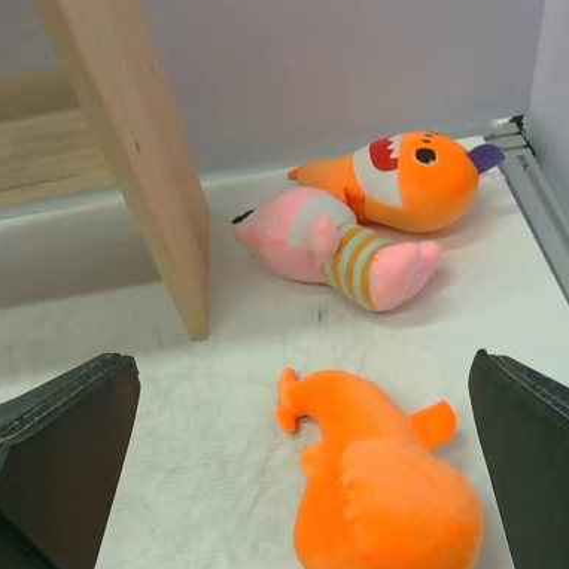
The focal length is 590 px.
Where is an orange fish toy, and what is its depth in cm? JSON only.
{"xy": [388, 531], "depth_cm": 34.8}
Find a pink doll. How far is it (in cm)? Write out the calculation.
Location: (304, 234)
Opposite edges: (251, 210), (420, 288)
Size in pixels = √((420 − 251)² + (288 − 210)²) = 186 px
Actual size ≈ 18.6 cm
Distance = focal length × actual size ÷ size in pixels = 590 × 18.6 ÷ 186 = 59.0 cm
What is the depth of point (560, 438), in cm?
9.9
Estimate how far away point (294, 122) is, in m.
0.754
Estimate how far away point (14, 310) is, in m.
0.658
